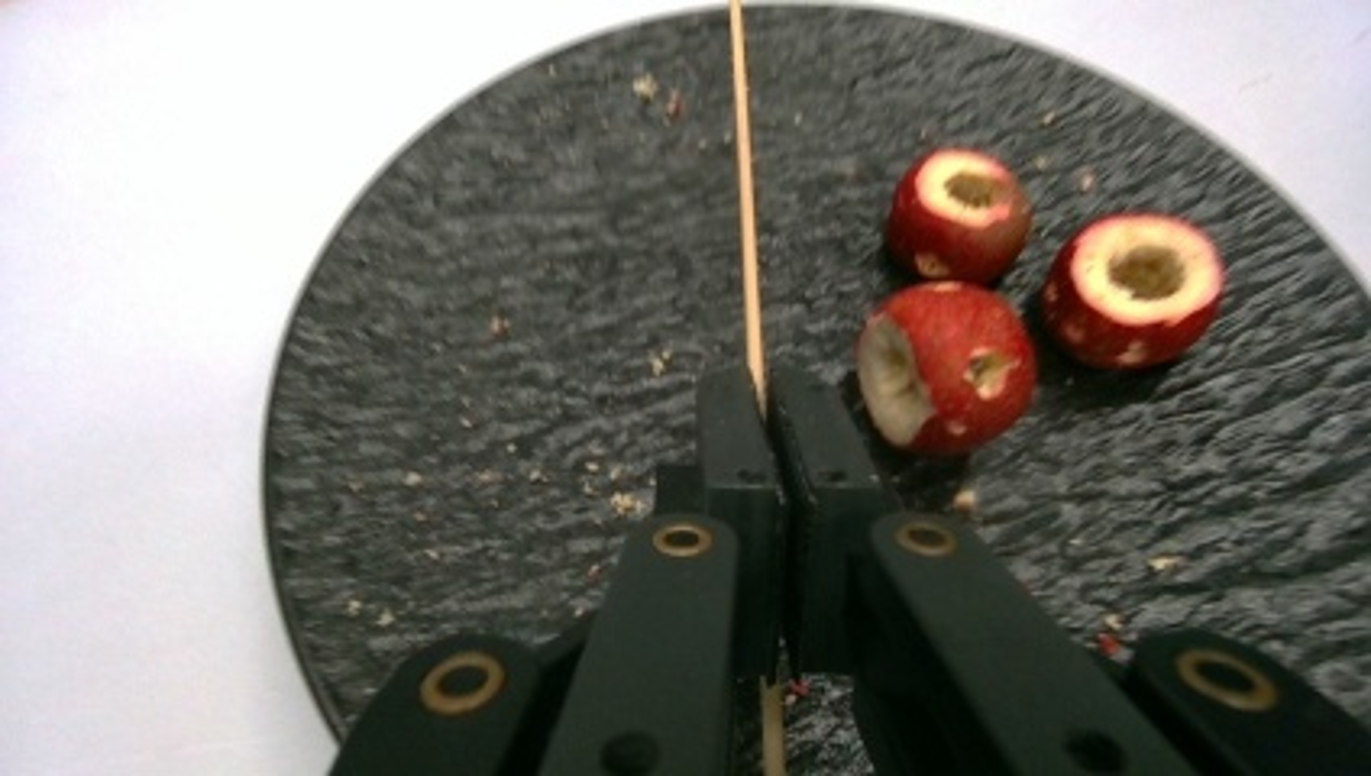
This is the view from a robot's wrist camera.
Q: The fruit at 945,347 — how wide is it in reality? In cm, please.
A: Around 3.0cm across.
